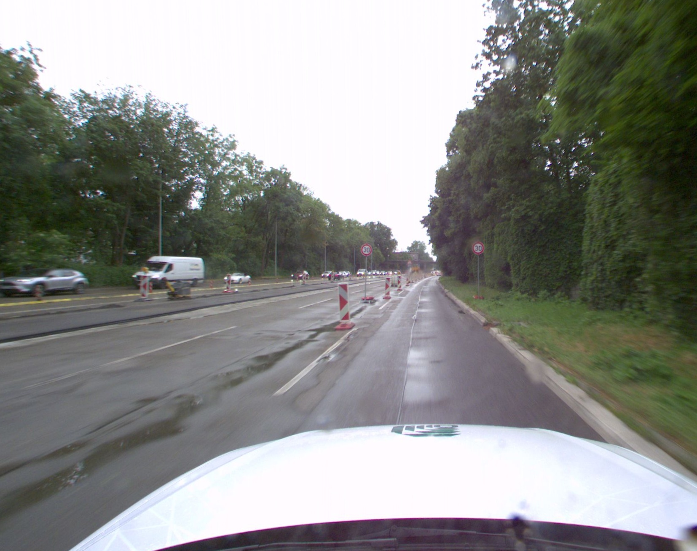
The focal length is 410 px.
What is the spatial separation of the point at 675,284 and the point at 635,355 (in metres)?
2.19

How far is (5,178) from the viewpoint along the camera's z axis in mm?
27713

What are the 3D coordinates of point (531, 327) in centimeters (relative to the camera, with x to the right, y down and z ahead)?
(428, 121, 890)

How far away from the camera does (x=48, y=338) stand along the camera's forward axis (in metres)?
11.1

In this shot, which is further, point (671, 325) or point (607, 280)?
point (607, 280)

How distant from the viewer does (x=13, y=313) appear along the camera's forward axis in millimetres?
16327

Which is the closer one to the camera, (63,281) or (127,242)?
(63,281)

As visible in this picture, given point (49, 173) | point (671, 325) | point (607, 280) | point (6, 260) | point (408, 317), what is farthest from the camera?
point (49, 173)

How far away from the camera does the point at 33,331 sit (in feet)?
39.0

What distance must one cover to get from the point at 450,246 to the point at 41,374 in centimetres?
4202

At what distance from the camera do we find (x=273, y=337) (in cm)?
1029

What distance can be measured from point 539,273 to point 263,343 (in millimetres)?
14321

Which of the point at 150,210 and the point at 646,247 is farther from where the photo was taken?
the point at 150,210

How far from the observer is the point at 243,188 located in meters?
50.2

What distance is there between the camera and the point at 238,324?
12888 millimetres

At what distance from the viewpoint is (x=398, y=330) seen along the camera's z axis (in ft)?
35.0

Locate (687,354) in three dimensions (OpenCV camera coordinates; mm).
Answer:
(4856, 1126, 5104)

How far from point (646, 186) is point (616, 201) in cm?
275

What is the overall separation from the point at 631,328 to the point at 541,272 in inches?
449

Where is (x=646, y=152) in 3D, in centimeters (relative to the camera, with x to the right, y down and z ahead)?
(505, -206, 611)

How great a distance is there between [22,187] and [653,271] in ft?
111

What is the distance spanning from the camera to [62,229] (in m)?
34.4

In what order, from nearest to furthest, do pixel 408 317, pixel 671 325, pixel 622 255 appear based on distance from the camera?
1. pixel 671 325
2. pixel 622 255
3. pixel 408 317
